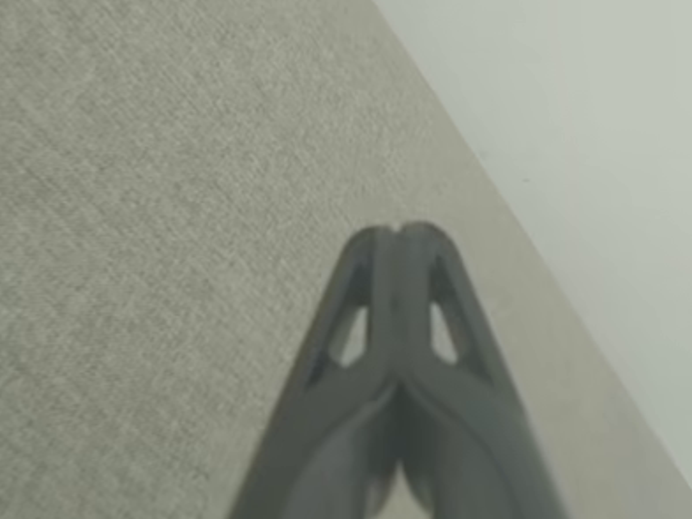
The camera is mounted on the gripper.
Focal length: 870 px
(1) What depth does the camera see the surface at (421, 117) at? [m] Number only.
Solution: 0.401
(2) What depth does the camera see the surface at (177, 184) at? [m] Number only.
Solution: 0.241
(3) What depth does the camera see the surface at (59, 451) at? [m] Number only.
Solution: 0.187
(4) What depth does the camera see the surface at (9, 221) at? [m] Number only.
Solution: 0.194
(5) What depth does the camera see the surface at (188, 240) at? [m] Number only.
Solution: 0.237
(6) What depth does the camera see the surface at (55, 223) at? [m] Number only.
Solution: 0.203
